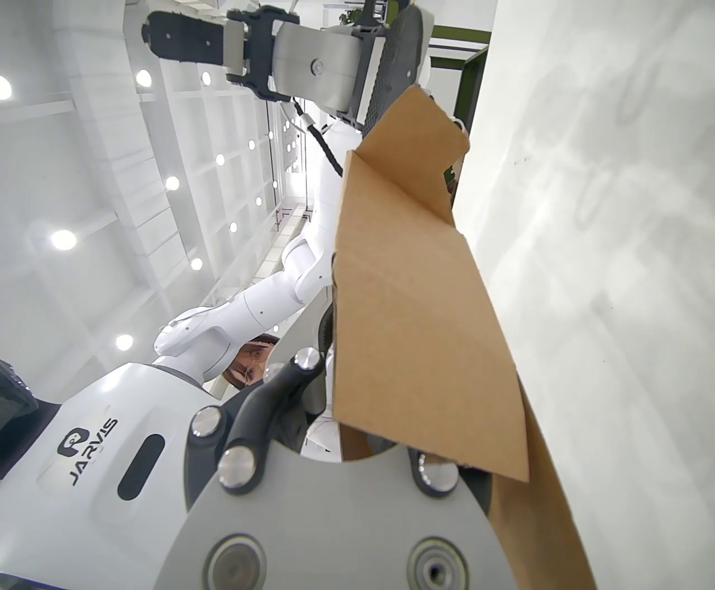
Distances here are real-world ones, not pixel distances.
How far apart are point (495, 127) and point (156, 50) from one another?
1.433 ft

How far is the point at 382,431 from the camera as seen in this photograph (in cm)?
6.0

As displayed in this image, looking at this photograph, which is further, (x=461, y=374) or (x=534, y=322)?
(x=534, y=322)

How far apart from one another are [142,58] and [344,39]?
16.414 feet

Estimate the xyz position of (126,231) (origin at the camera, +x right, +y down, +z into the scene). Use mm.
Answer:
(-3278, -749, 3575)

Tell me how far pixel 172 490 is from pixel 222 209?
5.472 metres

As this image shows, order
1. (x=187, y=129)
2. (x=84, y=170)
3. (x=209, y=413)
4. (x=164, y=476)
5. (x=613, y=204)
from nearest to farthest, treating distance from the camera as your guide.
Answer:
(x=209, y=413) → (x=613, y=204) → (x=164, y=476) → (x=84, y=170) → (x=187, y=129)

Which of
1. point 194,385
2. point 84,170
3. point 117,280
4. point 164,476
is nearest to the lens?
point 164,476

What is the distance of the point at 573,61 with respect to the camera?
241 millimetres

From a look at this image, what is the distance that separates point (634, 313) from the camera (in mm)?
188

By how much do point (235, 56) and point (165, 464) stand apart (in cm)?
40.1

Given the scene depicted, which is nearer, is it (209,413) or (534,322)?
(209,413)

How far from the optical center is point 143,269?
3854 millimetres

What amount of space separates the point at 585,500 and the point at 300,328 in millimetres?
308

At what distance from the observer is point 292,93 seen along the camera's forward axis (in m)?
0.167

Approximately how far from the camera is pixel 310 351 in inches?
3.45

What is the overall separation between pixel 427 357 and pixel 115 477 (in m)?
0.378

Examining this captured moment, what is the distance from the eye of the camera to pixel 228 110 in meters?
4.704

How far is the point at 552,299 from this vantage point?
278mm

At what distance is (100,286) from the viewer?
3329 millimetres

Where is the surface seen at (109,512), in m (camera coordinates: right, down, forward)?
(-0.254, 0.233, 0.237)

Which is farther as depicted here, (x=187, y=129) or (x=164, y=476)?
(x=187, y=129)

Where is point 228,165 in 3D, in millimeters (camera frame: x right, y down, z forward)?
(-2462, -2255, 4933)
